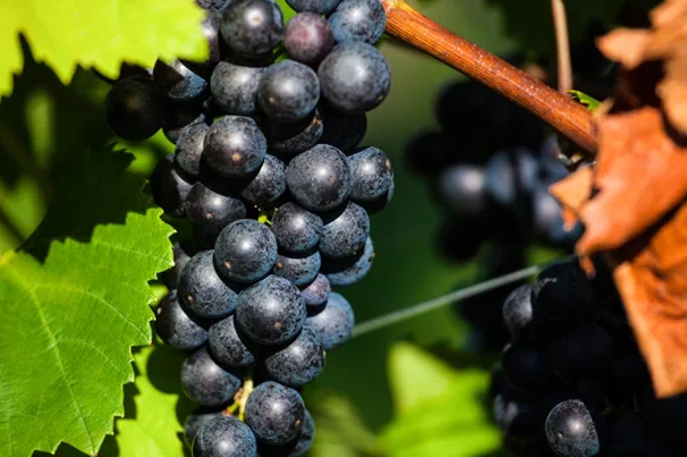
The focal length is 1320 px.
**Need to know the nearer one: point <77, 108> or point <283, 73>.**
point <283, 73>

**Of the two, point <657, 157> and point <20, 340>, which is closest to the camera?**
point <657, 157>

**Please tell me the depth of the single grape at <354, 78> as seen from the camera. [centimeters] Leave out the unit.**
27.5

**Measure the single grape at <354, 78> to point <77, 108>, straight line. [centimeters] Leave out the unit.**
11.5

